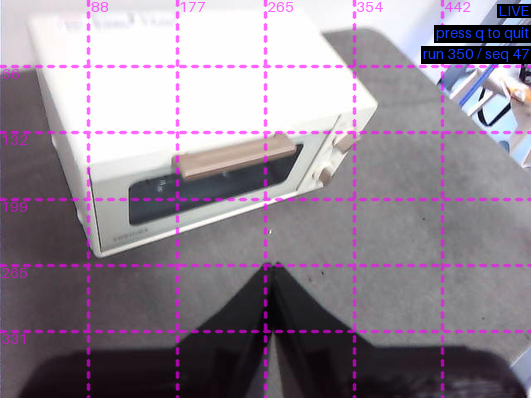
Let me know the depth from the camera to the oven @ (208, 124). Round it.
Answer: 38 cm
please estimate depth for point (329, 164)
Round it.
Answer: 55 cm
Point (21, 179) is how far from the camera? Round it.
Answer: 51 cm
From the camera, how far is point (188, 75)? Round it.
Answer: 41 cm
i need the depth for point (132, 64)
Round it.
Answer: 40 cm
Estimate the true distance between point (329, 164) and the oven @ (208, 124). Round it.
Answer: 23 cm
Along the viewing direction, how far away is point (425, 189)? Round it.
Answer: 73 cm
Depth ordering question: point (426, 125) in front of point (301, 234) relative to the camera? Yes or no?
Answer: no
